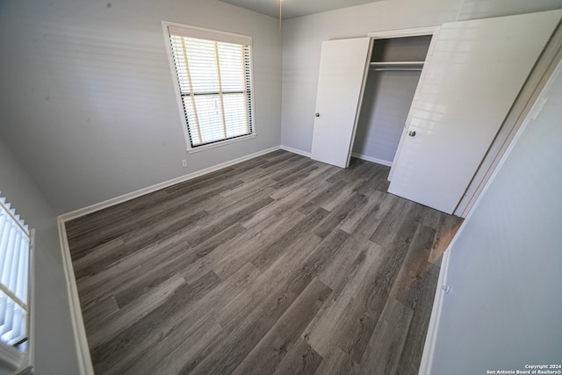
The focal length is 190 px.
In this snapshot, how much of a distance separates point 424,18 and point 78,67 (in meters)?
3.90

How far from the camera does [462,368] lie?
84 centimetres

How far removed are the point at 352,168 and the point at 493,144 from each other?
6.17 feet

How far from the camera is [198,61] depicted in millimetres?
2693

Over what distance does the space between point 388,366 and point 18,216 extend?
8.00 feet

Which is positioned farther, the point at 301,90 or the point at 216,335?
the point at 301,90

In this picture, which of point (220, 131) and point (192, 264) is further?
point (220, 131)

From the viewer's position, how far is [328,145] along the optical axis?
3.69 m

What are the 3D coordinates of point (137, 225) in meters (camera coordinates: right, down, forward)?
(-1.65, 0.43, 2.16)

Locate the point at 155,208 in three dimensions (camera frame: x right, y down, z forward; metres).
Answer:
(-1.62, 0.27, 2.44)

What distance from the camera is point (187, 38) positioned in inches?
98.3

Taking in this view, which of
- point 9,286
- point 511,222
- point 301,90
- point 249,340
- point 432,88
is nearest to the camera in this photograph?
point 9,286

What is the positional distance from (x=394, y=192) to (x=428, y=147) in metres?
0.76

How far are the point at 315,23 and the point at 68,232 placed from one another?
4.51 metres

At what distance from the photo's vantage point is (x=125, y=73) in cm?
215

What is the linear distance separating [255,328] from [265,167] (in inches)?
107

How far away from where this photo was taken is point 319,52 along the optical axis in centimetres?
332

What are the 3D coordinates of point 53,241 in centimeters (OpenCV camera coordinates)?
(-196, 46, 162)

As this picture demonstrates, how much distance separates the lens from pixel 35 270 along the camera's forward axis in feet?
3.25

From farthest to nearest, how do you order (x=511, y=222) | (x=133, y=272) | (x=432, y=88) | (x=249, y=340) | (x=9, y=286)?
(x=432, y=88) → (x=133, y=272) → (x=249, y=340) → (x=511, y=222) → (x=9, y=286)

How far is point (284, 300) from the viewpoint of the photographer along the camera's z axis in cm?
146

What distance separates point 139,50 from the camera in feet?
7.18

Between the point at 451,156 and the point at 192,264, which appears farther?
the point at 451,156
